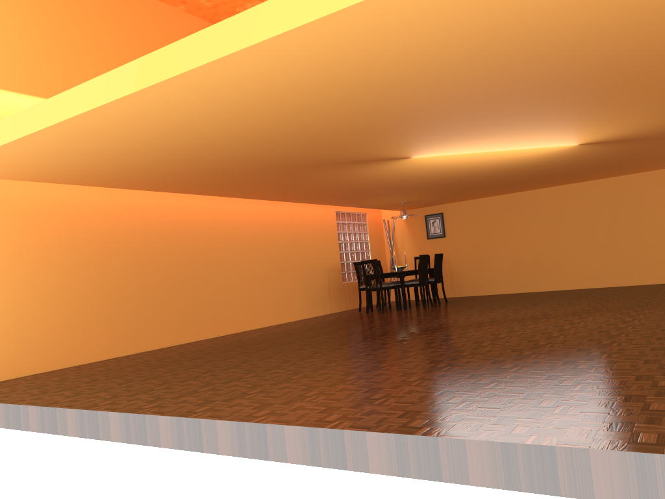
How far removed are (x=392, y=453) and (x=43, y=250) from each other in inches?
177

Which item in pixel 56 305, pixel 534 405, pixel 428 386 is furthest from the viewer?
pixel 56 305

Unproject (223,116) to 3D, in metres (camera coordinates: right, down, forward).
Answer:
(-0.70, -0.85, 3.68)

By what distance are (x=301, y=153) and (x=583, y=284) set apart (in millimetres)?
6277

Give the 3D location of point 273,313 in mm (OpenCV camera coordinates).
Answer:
(-850, 915, 8242)

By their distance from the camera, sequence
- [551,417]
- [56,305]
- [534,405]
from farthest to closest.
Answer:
[56,305], [534,405], [551,417]

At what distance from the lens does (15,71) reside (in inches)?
215

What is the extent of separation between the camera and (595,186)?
9.18m

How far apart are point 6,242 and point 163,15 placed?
11.5 feet

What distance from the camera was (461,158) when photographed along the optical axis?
6024 millimetres

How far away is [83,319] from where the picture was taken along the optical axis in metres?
5.78

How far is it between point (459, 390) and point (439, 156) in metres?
3.38

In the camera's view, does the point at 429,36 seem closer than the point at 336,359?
Yes

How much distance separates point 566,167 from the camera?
745cm

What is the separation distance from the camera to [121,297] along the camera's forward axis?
6181 mm

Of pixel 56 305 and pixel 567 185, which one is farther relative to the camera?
pixel 567 185

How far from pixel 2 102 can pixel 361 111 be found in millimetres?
3589

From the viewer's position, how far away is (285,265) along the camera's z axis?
8593mm

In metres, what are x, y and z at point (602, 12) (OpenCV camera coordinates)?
(1.24, -1.09, 2.64)

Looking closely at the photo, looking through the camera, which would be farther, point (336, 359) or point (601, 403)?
point (336, 359)

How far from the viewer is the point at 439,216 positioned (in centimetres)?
1063

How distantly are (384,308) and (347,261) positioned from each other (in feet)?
4.03

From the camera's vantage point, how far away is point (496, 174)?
746cm
